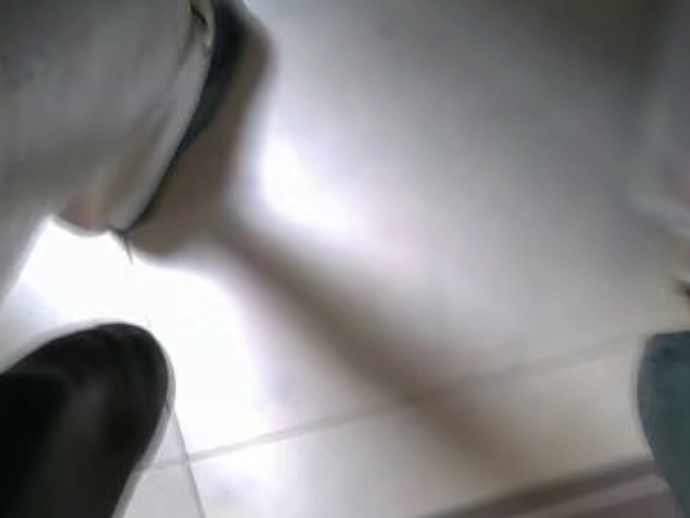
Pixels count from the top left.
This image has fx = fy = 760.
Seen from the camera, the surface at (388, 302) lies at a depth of 61.1 cm.
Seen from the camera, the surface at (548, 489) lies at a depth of 66.6 cm.
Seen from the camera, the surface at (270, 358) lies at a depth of 60.5 cm.
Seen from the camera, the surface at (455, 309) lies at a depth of 61.8 cm.
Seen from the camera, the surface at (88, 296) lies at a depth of 57.6 cm.
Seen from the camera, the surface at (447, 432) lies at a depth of 64.4 cm.
